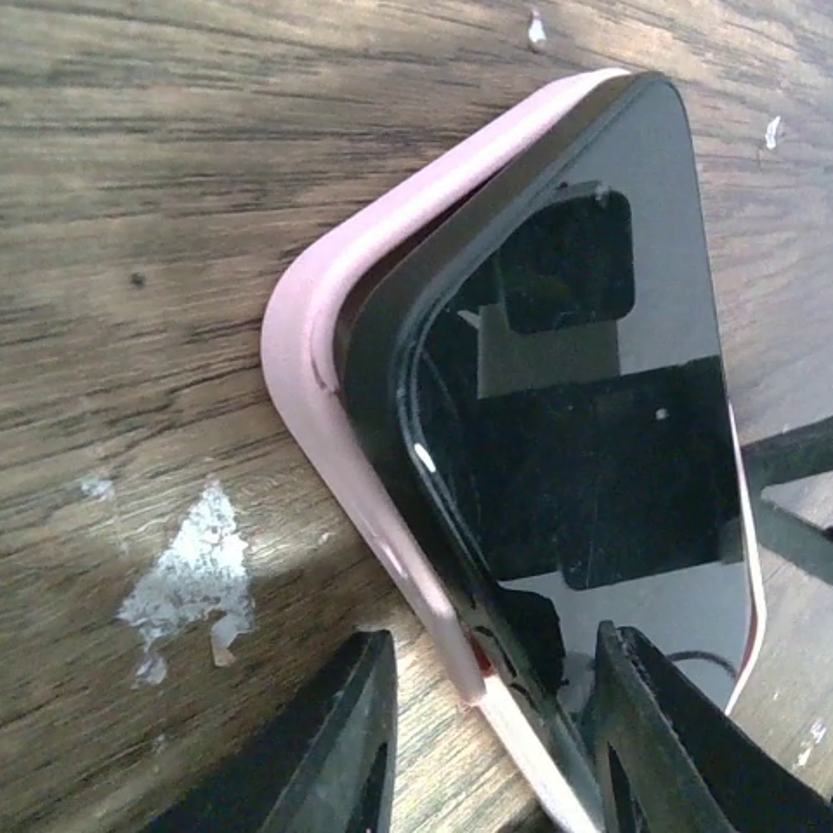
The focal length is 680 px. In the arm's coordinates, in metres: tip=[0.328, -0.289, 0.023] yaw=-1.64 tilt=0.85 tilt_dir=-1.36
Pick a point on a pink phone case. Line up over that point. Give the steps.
Pink phone case: at (304, 304)
Spot straight below the gripper: (495, 670)
Gap right in the image ≈ -0.022 m
Gap up in the image ≈ 0.052 m
Image right, in the arm's axes = (cos(yaw), sin(yaw)) = (cos(-1.64), sin(-1.64)) = (-0.069, -0.998)
Image up, in the arm's axes = (-sin(yaw), cos(yaw)) = (0.998, -0.069)
Move = gap right × image right + gap up × image up = -0.022 × (-0.069, -0.998) + 0.052 × (0.998, -0.069) = (0.053, 0.018) m
New position = tip + move = (0.328, -0.289) + (0.053, 0.018) = (0.381, -0.271) m
Length of the move = √(0.053² + 0.018²) = 0.056 m
Lined up before moving (within 0.02 m)? 0.056 ≥ 0.02, so no
